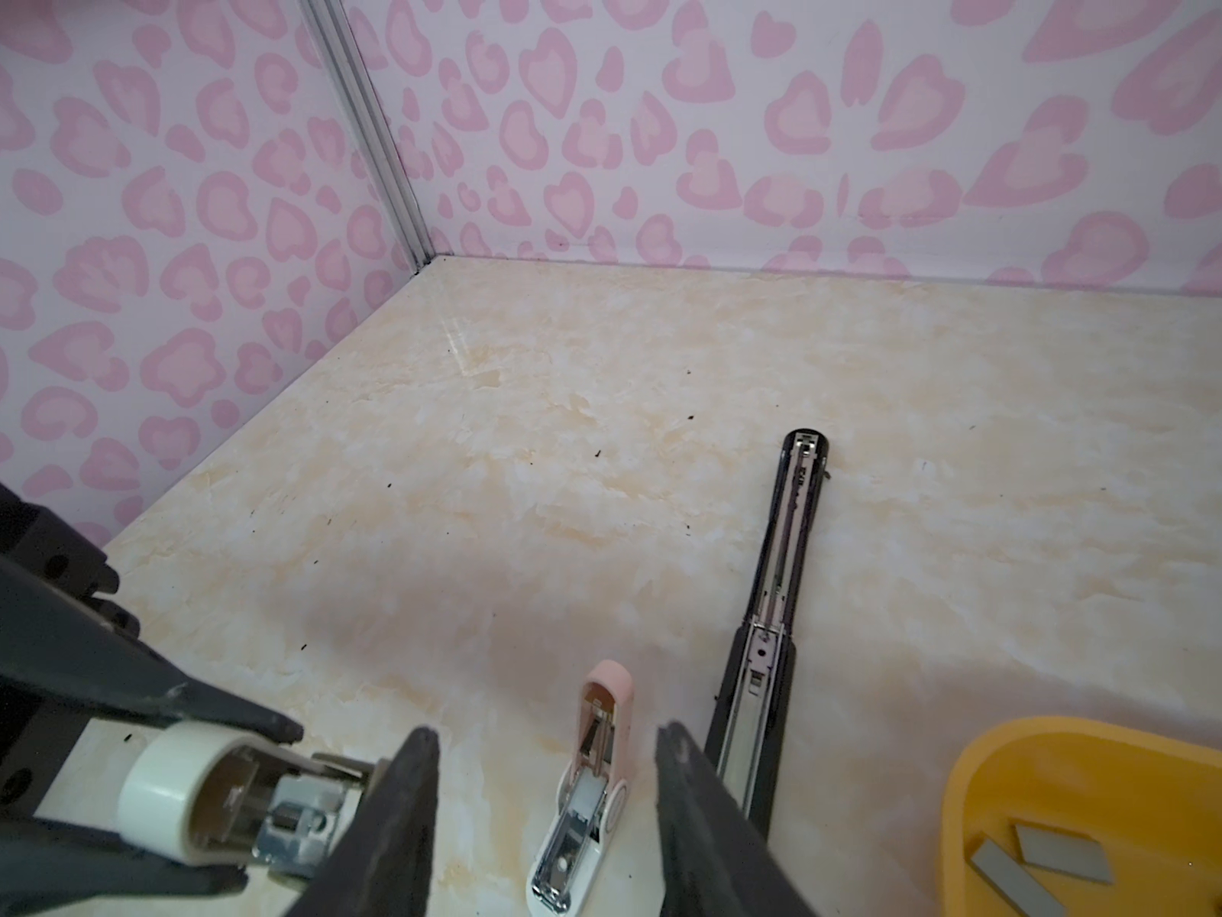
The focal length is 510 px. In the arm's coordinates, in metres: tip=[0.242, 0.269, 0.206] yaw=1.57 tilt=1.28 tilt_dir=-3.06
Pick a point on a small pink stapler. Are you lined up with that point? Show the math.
Small pink stapler: pixel (595, 778)
Going straight down, the gripper lands at: (658, 913)
Error right in the picture: about -0.021 m
Error up in the picture: about 0.046 m
Picture right, in the arm's axes = (cos(yaw), sin(yaw)) = (cos(1.57), sin(1.57)) = (0.001, 1.000)
Picture up, in the arm's axes = (-sin(yaw), cos(yaw)) = (-1.000, 0.001)
Move = error right * picture right + error up * picture up = -0.021 * (0.001, 1.000) + 0.046 * (-1.000, 0.001) = (-0.046, -0.021) m
New position = tip + move = (0.242, 0.269) + (-0.046, -0.021) = (0.196, 0.248) m
Length of the move = sqrt((-0.046)^2 + (-0.021)^2) = 0.051 m
Lined up (within 0.02 m)? 0.051 >= 0.02, so no
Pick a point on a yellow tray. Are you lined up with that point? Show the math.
Yellow tray: pixel (1145, 804)
Going straight down, the gripper lands at: (658, 913)
Error right in the picture: about 0.187 m
Error up in the picture: about 0.018 m
Picture right, in the arm's axes = (cos(yaw), sin(yaw)) = (cos(1.57), sin(1.57)) = (0.001, 1.000)
Picture up, in the arm's axes = (-sin(yaw), cos(yaw)) = (-1.000, 0.001)
Move = error right * picture right + error up * picture up = 0.187 * (0.001, 1.000) + 0.018 * (-1.000, 0.001) = (-0.018, 0.187) m
New position = tip + move = (0.242, 0.269) + (-0.018, 0.187) = (0.224, 0.456) m
Length of the move = sqrt((-0.018)^2 + 0.187^2) = 0.188 m
Lined up (within 0.02 m)? 0.188 >= 0.02, so no
